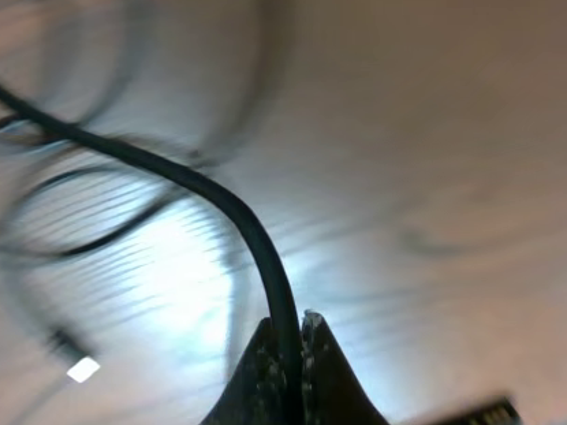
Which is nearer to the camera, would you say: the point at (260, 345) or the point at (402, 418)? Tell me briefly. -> The point at (260, 345), by the look of it.
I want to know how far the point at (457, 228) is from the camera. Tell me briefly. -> Close to 293 mm.
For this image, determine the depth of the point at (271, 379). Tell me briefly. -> Looks like 73 mm.
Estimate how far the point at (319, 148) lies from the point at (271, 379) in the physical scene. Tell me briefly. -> It comes to 195 mm.
